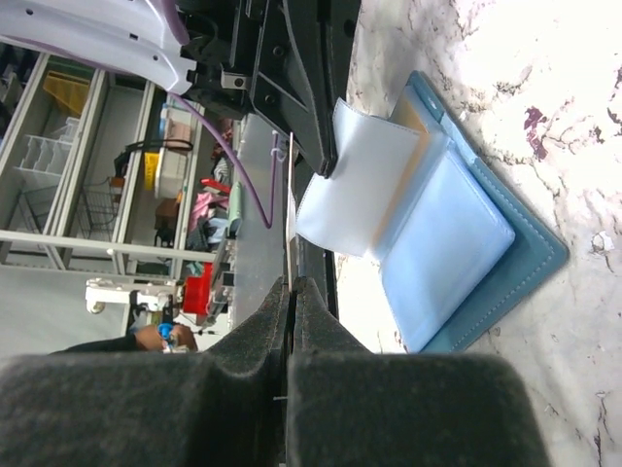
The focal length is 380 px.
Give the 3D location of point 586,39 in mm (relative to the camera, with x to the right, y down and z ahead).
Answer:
(102, -73, 140)

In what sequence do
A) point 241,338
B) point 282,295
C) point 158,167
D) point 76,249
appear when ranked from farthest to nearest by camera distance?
point 158,167
point 76,249
point 282,295
point 241,338

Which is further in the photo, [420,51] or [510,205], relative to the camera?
[420,51]

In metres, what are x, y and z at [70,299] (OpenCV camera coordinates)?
(-1.562, 0.402, 2.416)

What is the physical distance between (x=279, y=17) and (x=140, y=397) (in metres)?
0.229

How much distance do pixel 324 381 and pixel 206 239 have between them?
2252 millimetres

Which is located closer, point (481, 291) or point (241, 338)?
point (241, 338)

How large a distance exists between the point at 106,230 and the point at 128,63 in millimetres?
2178

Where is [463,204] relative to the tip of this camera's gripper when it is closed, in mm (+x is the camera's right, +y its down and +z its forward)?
(76, -34, 31)

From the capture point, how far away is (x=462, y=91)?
204 millimetres

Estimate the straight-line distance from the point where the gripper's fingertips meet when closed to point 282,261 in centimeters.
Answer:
35.2

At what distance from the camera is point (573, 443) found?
0.419 feet

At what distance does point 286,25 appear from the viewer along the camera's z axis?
0.219 m

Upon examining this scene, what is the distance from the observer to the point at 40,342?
229.6 centimetres

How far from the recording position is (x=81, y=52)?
372mm

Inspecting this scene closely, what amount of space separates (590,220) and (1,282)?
9.767 ft

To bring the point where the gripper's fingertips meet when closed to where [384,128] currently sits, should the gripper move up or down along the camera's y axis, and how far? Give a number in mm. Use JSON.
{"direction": "up", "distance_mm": 75}

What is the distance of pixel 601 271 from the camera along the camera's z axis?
12.6 centimetres

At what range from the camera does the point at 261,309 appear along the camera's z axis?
4.23 inches

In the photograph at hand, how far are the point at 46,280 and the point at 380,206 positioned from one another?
279.8cm

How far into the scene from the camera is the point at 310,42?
20.3 cm

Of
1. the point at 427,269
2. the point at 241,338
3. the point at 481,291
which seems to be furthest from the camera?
the point at 427,269

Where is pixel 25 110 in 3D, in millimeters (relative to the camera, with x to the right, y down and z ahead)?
(-1640, -715, 2139)

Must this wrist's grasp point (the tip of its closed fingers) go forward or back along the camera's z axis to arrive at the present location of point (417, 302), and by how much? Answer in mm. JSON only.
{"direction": "forward", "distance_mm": 57}

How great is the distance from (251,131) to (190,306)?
1.770 ft

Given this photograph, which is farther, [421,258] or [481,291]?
[421,258]

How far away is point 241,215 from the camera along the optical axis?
86.0cm
